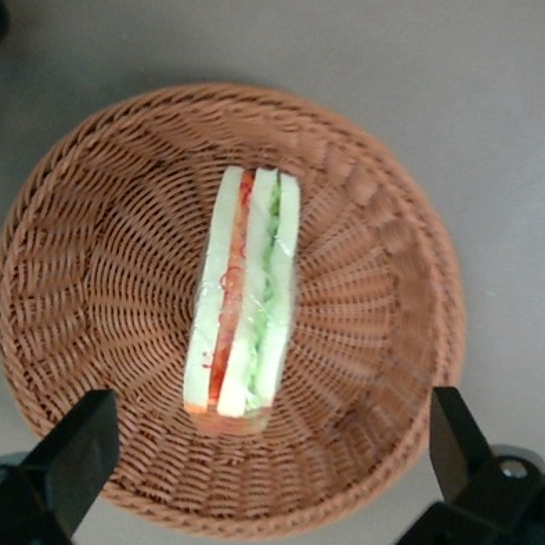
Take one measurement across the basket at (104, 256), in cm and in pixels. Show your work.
Actual size ≈ 28.5 cm
Edge pixels: (129, 509), (325, 109)
Size in the image = √((325 − 129)² + (509 − 109)²) = 445 px
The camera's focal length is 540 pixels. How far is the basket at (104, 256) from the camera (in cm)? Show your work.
Distance from the camera = focal length × actual size / size in the image = 540 × 28.5 / 445 = 34.6 cm
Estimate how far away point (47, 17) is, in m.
0.35
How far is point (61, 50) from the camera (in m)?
0.36
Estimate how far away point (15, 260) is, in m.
0.32
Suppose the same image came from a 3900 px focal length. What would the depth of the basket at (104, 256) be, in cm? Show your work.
Distance from the camera = focal length × actual size / size in the image = 3900 × 28.5 / 445 = 249.8 cm
